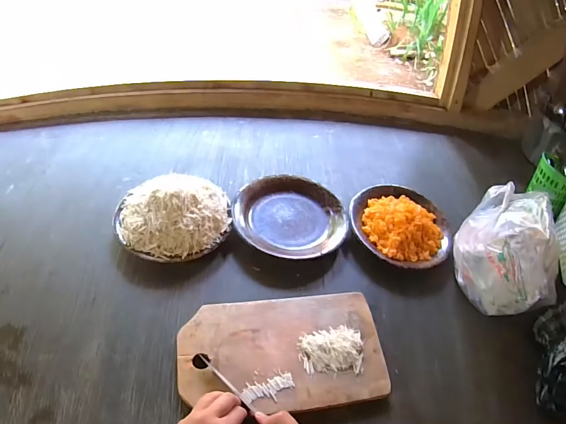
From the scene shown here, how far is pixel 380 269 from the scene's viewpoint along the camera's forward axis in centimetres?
60.6

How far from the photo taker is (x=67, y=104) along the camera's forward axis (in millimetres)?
857

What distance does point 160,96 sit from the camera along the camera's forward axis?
2.906ft

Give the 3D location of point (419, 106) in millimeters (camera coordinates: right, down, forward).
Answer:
(356, -268, 928)

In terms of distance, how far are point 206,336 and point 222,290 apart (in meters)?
0.091

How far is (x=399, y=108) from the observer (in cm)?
92.5

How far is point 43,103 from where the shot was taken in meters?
0.842

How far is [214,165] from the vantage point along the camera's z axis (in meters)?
0.747

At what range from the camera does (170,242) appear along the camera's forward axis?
552 millimetres

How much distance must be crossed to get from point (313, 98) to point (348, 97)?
0.287 feet

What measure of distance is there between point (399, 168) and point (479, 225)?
0.295 m

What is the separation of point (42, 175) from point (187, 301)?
1.468ft

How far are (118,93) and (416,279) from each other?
0.787 metres

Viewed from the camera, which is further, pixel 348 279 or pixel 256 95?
pixel 256 95

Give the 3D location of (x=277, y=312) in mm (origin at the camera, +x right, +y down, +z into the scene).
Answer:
(-5, 133, 513)

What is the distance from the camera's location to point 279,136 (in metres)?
0.849

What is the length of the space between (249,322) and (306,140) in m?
0.469

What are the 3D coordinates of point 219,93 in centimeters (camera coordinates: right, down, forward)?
(-14.0, -28.4, 89.2)

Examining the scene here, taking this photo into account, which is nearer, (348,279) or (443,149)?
(348,279)

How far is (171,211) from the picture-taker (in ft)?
1.833
